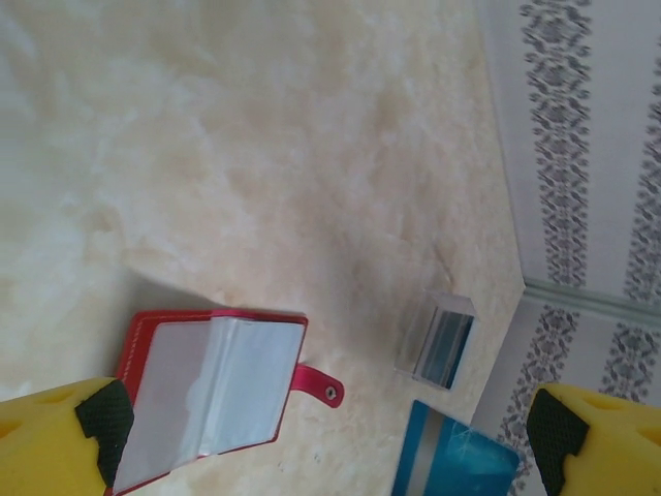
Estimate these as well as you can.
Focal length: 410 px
(1) Give the along-axis distance from the fingertip plane to the blue VIP card. [inches] A rough figure will do.
Solution: roughly 3 inches
(2) What's the remaining forward stroke to the small red folding card holder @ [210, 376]? [inches] A rough figure will do.
Solution: roughly 5 inches
(3) Give the lateral move that would center the gripper on the small red folding card holder. [inches] A rough figure will do.
Solution: left by 3 inches
